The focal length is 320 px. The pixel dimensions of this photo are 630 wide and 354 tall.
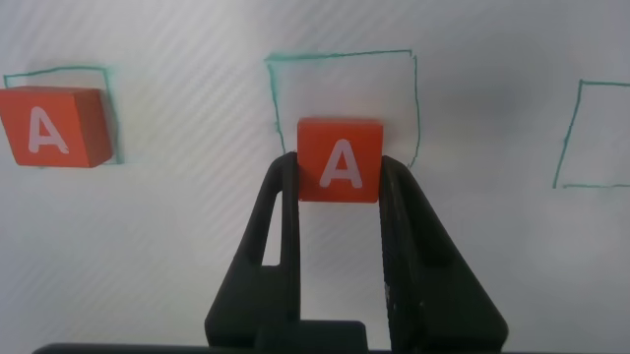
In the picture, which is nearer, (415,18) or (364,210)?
(415,18)

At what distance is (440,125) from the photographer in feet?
0.434

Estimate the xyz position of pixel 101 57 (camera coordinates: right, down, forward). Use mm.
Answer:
(-83, -48, 124)

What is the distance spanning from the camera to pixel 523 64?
0.123 m

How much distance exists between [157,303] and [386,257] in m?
0.136

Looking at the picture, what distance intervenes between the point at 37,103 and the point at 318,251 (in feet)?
0.421

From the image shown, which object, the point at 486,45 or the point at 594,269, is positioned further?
the point at 594,269

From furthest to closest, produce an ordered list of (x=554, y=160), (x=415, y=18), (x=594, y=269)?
(x=594, y=269)
(x=554, y=160)
(x=415, y=18)

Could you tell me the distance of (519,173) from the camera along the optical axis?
140mm

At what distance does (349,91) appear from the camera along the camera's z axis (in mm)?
128

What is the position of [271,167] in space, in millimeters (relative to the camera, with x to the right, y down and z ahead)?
(-15, -5, 117)

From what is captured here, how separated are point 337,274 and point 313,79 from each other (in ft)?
0.314

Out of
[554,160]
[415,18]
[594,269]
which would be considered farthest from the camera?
[594,269]

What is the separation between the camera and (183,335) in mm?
180

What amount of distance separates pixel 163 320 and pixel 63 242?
0.214 ft

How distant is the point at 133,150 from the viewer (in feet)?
0.455

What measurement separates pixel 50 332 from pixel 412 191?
0.216 m

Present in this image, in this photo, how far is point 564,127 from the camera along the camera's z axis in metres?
0.132

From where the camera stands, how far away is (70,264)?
0.163m

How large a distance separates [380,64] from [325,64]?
21mm

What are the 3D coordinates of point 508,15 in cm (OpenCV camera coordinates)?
(7.2, -6.1, 11.6)

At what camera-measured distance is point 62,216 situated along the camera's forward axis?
0.499ft

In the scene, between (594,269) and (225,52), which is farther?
(594,269)
